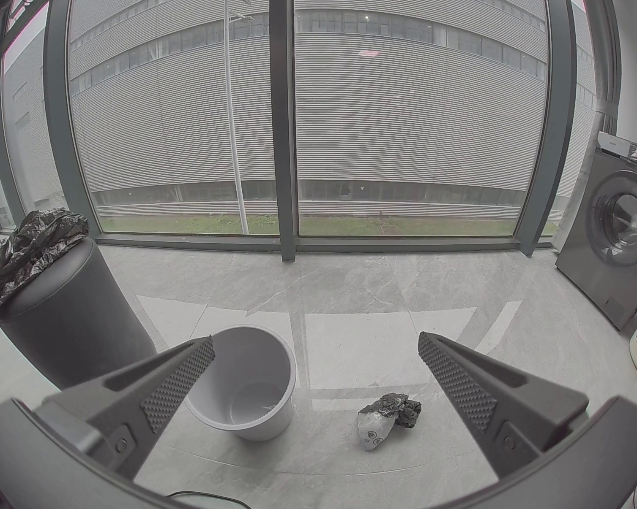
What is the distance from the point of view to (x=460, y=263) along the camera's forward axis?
3.445 feet

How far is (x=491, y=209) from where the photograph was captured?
3.553ft

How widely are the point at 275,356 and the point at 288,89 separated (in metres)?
0.876

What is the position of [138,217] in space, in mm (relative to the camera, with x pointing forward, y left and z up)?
(1077, 1095, 198)

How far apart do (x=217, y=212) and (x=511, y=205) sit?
5.686 feet

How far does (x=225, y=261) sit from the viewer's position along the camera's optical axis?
1054mm

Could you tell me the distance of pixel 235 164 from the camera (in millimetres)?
934

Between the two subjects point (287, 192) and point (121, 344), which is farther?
point (287, 192)

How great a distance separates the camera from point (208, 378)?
43.6 centimetres

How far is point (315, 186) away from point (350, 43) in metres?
0.655

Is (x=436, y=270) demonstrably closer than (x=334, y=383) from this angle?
No

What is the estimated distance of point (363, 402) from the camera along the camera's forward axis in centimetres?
55.5

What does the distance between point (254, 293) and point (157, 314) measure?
410 mm

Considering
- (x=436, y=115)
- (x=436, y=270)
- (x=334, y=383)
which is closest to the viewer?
(x=334, y=383)

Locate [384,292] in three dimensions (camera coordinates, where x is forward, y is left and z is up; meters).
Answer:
(0.900, -0.273, -0.162)

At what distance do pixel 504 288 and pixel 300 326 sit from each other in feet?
3.229

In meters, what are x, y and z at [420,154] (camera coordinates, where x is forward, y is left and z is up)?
(0.913, -0.487, 0.460)

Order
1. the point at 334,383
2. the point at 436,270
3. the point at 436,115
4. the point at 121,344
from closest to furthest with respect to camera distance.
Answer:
the point at 121,344, the point at 334,383, the point at 436,115, the point at 436,270

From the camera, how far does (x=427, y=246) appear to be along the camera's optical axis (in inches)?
44.36

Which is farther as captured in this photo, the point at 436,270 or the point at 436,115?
the point at 436,270

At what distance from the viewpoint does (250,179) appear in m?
0.981

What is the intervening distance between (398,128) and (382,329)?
2.744ft

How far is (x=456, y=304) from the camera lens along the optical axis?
2.734ft
